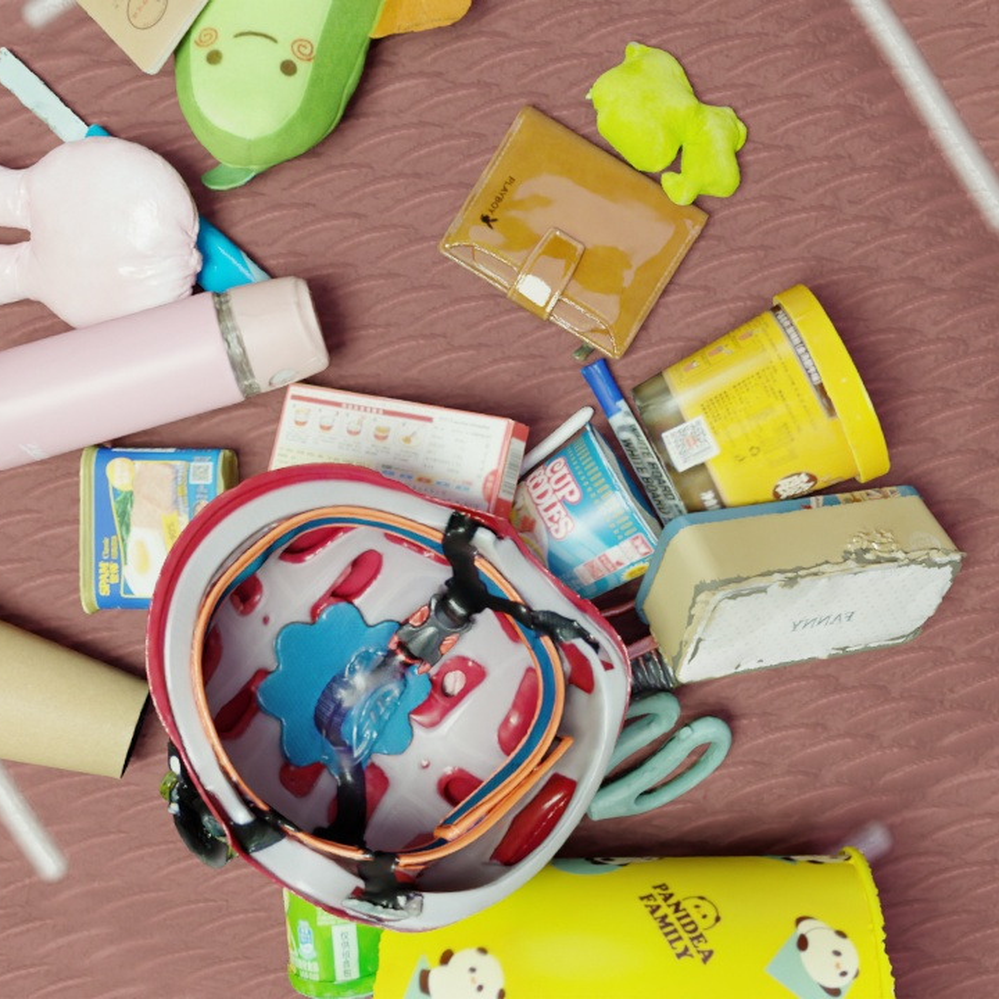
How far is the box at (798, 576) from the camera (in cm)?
71.5
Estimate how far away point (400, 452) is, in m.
0.73
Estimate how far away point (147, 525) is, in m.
0.74
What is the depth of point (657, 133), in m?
0.74
